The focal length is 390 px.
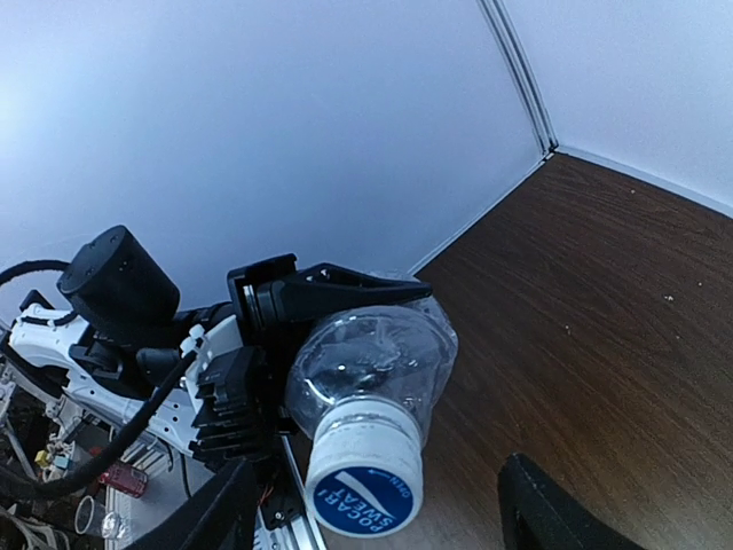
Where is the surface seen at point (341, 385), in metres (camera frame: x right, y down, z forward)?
(-0.010, 0.037, 0.125)

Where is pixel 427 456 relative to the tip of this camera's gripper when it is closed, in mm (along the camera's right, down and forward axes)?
(66, 168, 340)

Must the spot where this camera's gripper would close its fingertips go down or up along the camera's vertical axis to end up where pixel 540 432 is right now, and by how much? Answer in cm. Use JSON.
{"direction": "down", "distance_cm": 12.2}

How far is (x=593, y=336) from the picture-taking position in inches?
16.34

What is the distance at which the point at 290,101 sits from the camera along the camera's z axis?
51.9 cm

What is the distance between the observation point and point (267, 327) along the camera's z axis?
187 mm

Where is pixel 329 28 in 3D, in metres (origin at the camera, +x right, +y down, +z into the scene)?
(-0.063, -0.356, 0.488)

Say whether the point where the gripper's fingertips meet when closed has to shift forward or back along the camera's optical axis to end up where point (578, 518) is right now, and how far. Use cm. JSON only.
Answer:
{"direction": "back", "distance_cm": 3.5}

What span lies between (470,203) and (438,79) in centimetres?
24.6

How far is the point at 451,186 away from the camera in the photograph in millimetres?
692

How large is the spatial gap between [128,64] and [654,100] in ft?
2.417

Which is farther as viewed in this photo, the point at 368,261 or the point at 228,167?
the point at 368,261

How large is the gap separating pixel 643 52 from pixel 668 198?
0.728 feet

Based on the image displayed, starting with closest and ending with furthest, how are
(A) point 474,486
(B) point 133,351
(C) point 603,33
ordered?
(B) point 133,351 → (A) point 474,486 → (C) point 603,33

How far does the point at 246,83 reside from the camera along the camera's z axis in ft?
1.582

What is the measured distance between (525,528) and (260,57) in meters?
0.572

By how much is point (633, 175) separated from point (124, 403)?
819mm

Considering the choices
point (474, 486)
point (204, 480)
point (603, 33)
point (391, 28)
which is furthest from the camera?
point (204, 480)

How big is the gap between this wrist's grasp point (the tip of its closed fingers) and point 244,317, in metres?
0.121

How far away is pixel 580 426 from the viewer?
1.168 feet

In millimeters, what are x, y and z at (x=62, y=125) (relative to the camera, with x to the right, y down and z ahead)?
(-431, -205, 394)

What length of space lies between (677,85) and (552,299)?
0.352 metres

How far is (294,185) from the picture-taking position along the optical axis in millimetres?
578

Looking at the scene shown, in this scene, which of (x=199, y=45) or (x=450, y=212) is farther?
(x=450, y=212)

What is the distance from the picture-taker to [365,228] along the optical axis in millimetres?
661

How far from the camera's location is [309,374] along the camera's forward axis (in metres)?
0.131

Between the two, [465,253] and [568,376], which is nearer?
[568,376]
